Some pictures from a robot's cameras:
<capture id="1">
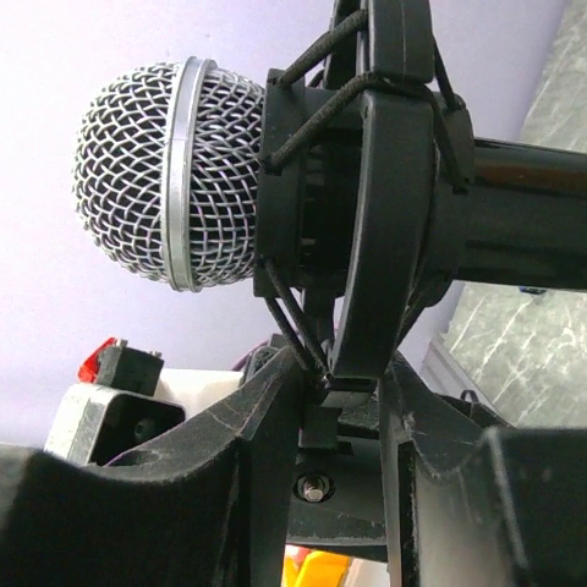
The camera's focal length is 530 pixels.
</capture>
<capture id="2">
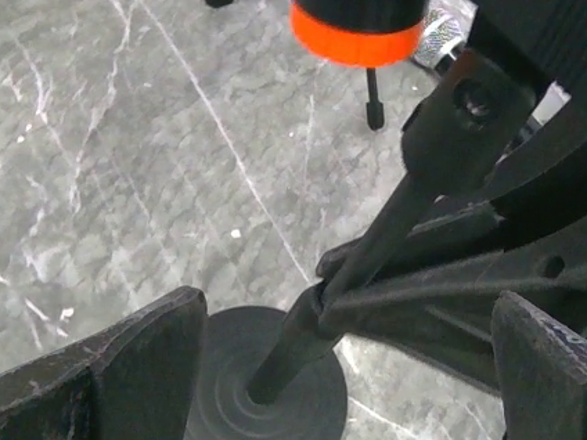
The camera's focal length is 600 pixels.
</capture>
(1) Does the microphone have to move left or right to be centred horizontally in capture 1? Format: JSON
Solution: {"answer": "right"}
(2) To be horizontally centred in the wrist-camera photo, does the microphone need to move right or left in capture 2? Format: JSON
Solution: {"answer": "left"}
